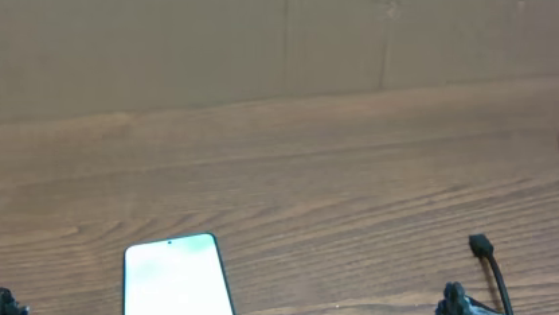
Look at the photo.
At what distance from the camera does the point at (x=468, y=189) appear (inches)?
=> It's roughly 17.4 inches from the lens.
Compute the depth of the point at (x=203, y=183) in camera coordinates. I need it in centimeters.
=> Maybe 43.9 centimeters.
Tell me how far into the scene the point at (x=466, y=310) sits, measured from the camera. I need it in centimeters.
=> I'd estimate 8.9 centimeters.
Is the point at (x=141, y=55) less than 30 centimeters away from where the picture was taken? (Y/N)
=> N
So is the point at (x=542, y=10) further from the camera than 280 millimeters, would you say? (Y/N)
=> Y
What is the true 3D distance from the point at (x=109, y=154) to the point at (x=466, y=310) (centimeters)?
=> About 46.3 centimeters, straight-line.
